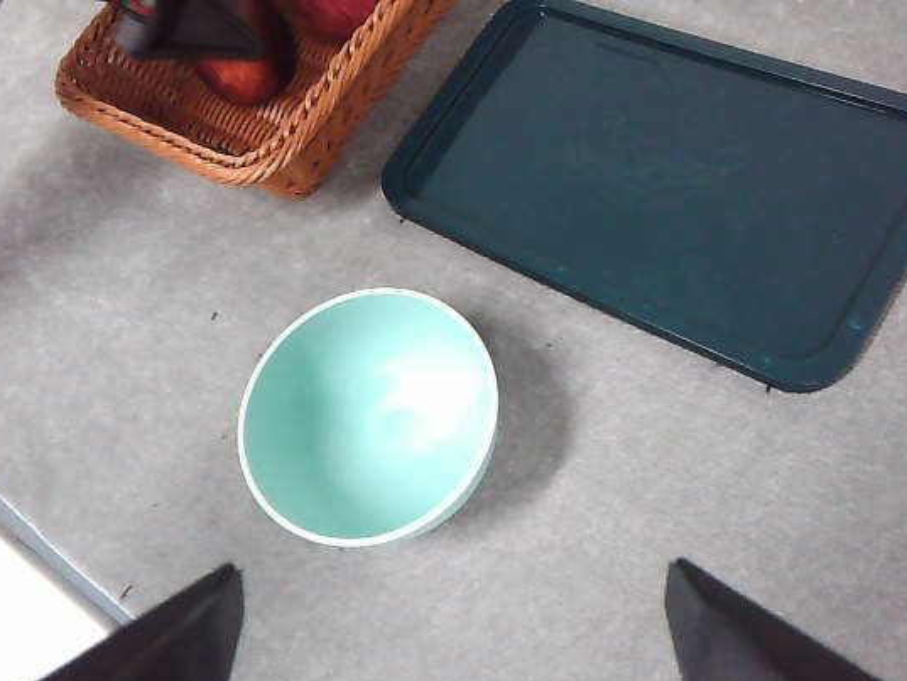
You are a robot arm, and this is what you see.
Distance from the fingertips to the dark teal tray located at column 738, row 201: 12.5 in.
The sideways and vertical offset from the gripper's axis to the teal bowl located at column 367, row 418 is 1.8 in left and 2.9 in down.
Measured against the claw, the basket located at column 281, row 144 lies left.
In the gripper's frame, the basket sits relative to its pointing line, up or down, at 2.1 in up.
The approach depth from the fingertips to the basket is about 12.3 in.
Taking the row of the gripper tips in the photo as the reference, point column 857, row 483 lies above it.
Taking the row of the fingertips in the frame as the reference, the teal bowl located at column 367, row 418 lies above it.
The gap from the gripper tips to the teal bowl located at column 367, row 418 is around 10.5 in.
